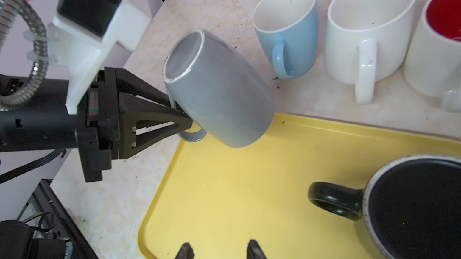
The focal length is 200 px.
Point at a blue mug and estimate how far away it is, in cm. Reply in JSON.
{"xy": [289, 29], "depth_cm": 24.5}
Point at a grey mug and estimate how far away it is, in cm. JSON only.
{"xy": [219, 98], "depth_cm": 18.1}
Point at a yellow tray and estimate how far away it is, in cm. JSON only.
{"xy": [234, 199], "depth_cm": 29.9}
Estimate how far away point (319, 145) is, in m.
0.271
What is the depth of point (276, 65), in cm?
25.4
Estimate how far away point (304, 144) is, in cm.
28.1
